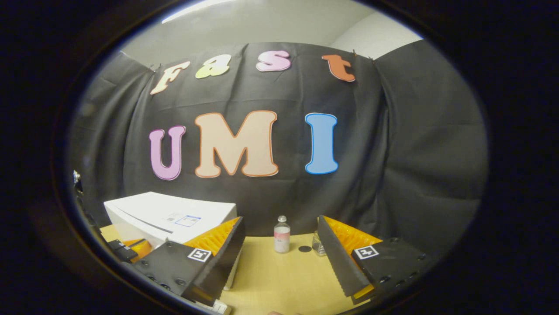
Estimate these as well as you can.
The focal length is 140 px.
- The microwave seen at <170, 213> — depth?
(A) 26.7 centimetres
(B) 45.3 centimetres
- (A) 26.7 centimetres
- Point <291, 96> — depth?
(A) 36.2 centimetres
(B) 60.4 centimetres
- (B) 60.4 centimetres
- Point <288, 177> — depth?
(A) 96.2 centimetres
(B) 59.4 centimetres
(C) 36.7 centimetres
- (B) 59.4 centimetres
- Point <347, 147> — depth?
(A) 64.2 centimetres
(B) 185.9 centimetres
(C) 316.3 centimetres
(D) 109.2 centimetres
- (A) 64.2 centimetres
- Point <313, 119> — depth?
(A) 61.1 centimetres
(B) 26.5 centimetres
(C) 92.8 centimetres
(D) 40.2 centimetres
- (A) 61.1 centimetres
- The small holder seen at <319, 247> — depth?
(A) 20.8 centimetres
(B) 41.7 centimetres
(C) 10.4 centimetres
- (B) 41.7 centimetres
